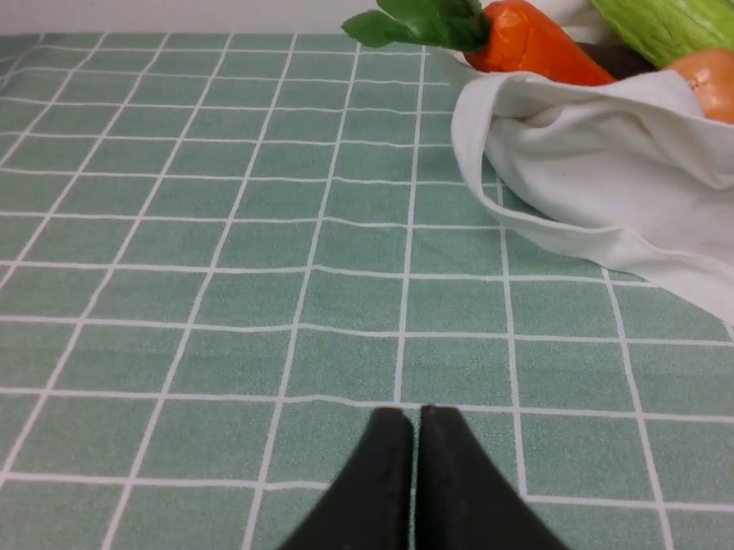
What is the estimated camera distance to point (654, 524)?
0.254 meters

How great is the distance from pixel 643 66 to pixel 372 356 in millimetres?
227

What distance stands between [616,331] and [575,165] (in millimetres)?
79

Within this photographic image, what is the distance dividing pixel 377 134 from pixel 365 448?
1.212ft

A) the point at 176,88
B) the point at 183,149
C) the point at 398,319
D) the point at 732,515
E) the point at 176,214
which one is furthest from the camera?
the point at 176,88

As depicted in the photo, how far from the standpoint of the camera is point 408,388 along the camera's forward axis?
0.302m

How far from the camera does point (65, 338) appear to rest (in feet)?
1.083

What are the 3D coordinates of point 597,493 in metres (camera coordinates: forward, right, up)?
(0.263, 0.083, -0.079)

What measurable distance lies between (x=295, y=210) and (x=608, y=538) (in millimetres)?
227

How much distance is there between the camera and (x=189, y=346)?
32.4cm

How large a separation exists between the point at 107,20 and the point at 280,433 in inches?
16.04

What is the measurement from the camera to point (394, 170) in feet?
1.386

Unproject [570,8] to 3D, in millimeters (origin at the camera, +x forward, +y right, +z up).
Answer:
(425, 117, 154)

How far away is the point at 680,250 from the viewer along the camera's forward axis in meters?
0.335

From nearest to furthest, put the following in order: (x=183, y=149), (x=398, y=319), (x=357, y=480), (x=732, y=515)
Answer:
(x=357, y=480) < (x=732, y=515) < (x=398, y=319) < (x=183, y=149)

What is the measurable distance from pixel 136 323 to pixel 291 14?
31.1 centimetres

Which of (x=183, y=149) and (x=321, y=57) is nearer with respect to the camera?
(x=183, y=149)

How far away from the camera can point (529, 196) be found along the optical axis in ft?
1.221

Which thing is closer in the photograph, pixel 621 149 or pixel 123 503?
pixel 123 503

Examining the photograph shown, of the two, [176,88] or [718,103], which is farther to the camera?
[176,88]

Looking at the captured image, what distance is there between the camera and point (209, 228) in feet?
1.268

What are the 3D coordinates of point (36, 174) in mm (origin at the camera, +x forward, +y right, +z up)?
(429, -186, 57)

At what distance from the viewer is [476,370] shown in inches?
12.12
